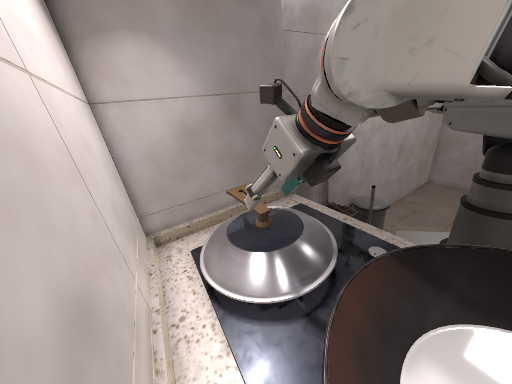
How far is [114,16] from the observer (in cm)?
39.8

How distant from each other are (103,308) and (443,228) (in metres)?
2.345

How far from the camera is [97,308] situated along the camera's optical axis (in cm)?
16.7

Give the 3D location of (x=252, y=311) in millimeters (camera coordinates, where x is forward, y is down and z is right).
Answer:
(336, 218, -6)

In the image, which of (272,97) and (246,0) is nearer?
(272,97)

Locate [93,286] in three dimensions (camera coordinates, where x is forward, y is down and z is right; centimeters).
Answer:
(17.3, 8.9, -15.3)

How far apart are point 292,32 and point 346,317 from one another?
121.4cm

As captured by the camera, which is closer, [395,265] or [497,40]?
[497,40]

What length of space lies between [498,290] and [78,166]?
52.8 centimetres

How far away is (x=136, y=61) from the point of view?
1.431 ft

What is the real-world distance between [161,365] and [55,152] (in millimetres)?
294

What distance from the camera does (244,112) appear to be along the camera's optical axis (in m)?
0.606

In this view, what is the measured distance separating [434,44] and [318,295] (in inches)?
14.60

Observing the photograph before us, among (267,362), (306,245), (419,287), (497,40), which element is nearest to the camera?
(497,40)

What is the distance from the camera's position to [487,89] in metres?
0.107

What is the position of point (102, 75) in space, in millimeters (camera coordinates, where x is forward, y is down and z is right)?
(413, -262, -345)

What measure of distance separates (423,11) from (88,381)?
1.054ft

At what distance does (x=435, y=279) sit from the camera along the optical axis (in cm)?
22.8

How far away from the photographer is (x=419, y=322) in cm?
21.0

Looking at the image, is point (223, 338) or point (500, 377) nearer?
point (500, 377)

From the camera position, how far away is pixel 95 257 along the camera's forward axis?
0.645ft

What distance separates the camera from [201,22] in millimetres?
480

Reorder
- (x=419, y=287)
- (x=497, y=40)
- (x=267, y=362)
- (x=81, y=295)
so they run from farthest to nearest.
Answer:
(x=267, y=362)
(x=419, y=287)
(x=81, y=295)
(x=497, y=40)
